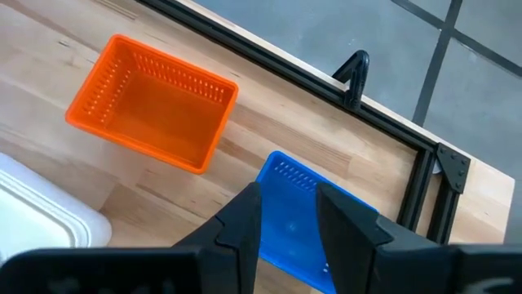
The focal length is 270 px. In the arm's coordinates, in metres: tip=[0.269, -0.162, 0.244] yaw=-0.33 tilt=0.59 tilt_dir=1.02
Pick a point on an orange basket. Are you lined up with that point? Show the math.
Orange basket: at (152, 103)
Where the gripper would land: (244, 202)
Offset right in the picture ≈ -0.128 m
Offset up in the picture ≈ 0.130 m
Picture right, in the arm's axes = (cos(yaw), sin(yaw)) = (cos(-0.33), sin(-0.33)) = (0.946, -0.324)
Picture up, in the arm's axes = (-sin(yaw), cos(yaw)) = (0.324, 0.946)
Move = offset right · picture right + offset up · picture up = -0.128 · (0.946, -0.324) + 0.130 · (0.324, 0.946) = (-0.079, 0.164) m
Goal = tip + move = (0.269, -0.162) + (-0.079, 0.164) = (0.190, 0.002) m
Distance to move = √((-0.079)² + 0.164²) = 0.182 m
Lined up (within 0.02 m)? 0.182 ≥ 0.02, so no
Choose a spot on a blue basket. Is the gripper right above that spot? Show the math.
Blue basket: at (290, 249)
Where the gripper would land: (244, 202)
Offset right in the picture ≈ 0.063 m
Offset up in the picture ≈ -0.061 m
Picture right, in the arm's axes = (cos(yaw), sin(yaw)) = (cos(-0.33), sin(-0.33)) = (0.946, -0.324)
Picture up, in the arm's axes = (-sin(yaw), cos(yaw)) = (0.324, 0.946)
Move = offset right · picture right + offset up · picture up = 0.063 · (0.946, -0.324) + (-0.061) · (0.324, 0.946) = (0.040, -0.078) m
Goal = tip + move = (0.269, -0.162) + (0.040, -0.078) = (0.309, -0.240) m
Distance to move = √(0.040² + (-0.078)²) = 0.088 m
Lined up (within 0.02 m)? 0.088 ≥ 0.02, so no
